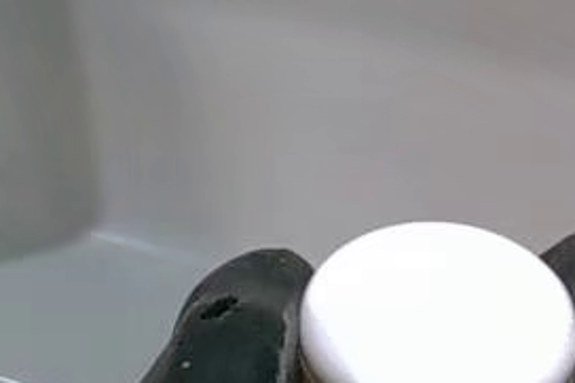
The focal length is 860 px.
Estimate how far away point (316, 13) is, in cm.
20.4
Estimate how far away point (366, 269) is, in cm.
8.5
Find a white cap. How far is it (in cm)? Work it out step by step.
Position in the image: (438, 329)
Opposite edges: (307, 376), (573, 376)
Size in the image = 573 - 307 = 266 px
Physical size ~ 2.4 cm
Distance = focal length * physical size / size in the image = 860 * 2.4 / 266 = 7.8 cm
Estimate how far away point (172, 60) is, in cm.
22.6
